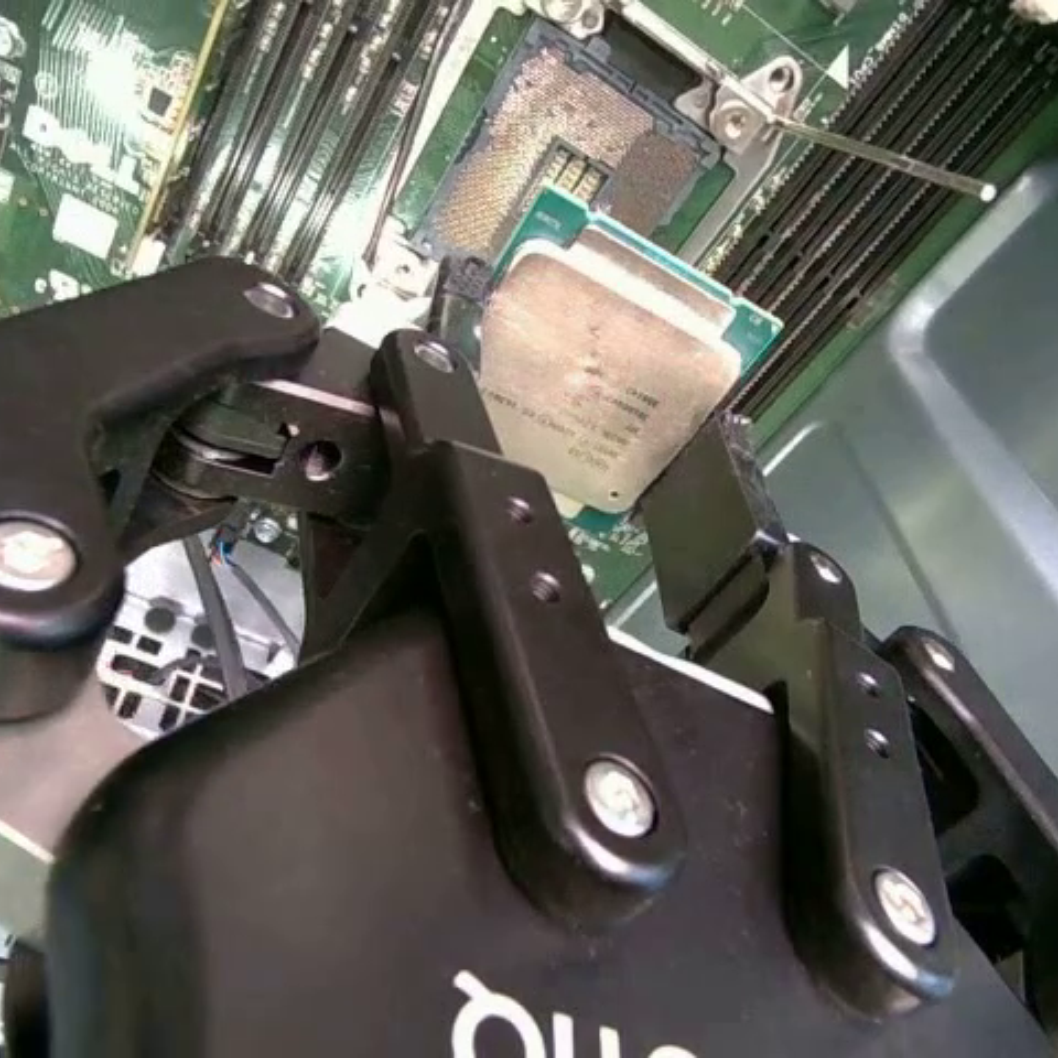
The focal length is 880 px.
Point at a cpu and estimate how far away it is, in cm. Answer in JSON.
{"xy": [613, 362], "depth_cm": 14.7}
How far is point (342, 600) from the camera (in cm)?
10.3
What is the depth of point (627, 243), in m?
0.136
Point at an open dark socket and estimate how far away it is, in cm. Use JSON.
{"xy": [560, 157], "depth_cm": 20.3}
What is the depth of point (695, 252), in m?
0.218
